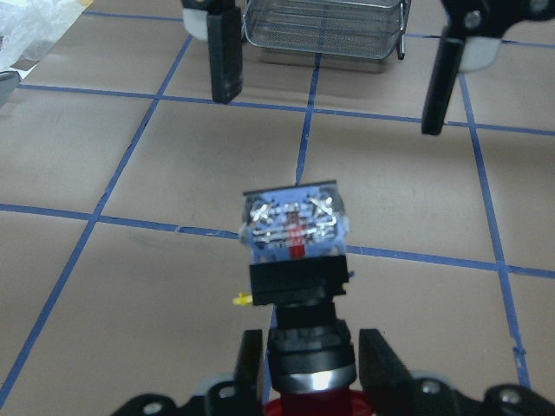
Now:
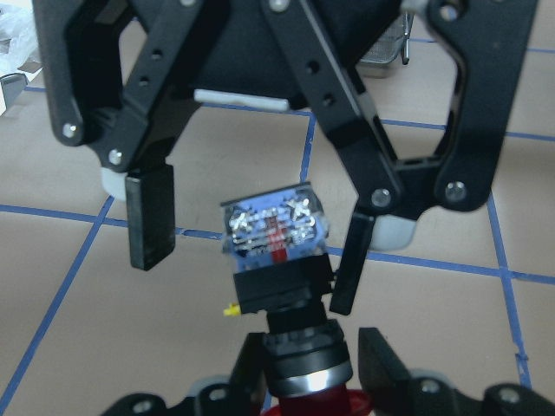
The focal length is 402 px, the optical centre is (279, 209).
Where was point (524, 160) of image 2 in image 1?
[520, 154]
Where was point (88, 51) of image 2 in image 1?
moved
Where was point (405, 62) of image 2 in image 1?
[401, 57]
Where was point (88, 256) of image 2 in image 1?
[82, 254]
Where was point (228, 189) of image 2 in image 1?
[224, 185]
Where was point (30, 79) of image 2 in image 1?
[23, 76]
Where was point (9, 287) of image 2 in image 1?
[4, 286]
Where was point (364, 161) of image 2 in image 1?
moved
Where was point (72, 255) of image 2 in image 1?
[67, 253]
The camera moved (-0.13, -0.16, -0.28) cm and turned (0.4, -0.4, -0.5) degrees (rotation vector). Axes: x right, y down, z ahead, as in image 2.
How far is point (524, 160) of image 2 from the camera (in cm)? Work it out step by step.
Same point in image 1: (520, 154)
Lens distortion: small
Corrected for the turn = (520, 154) rotated by (-0.4, 0.4, 0.5) degrees = (524, 159)
Disparity in y = 159 - 160 = -1 px, too small to triangulate
Depth ≈ 55.2 cm
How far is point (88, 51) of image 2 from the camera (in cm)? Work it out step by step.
Same point in image 1: it moved, so can't triangulate
Depth ≈ 12.8 cm
